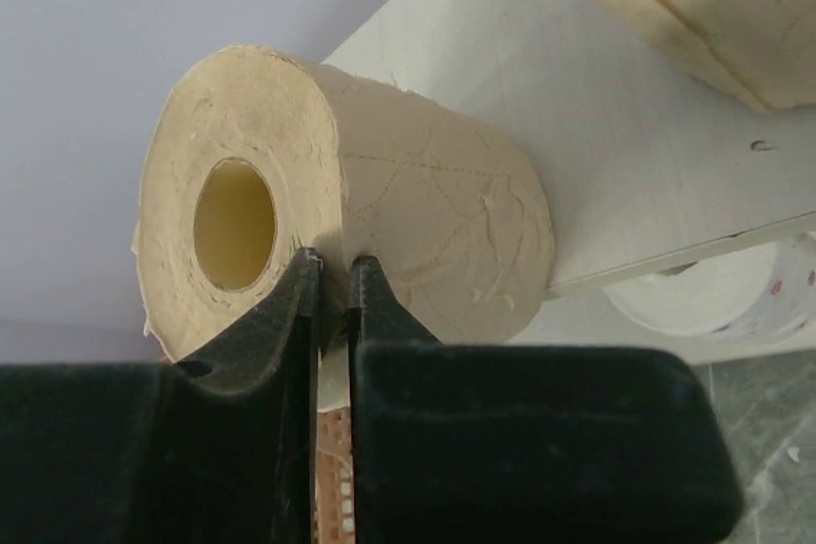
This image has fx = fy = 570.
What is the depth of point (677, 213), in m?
0.173
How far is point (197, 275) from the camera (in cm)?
18.1
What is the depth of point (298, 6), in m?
0.376
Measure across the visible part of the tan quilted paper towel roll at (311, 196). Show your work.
Actual size ≈ 14.2 cm
Endpoints: (139, 206), (539, 185)
Size in the image = √((539 - 139)² + (206 - 185)²) = 401 px
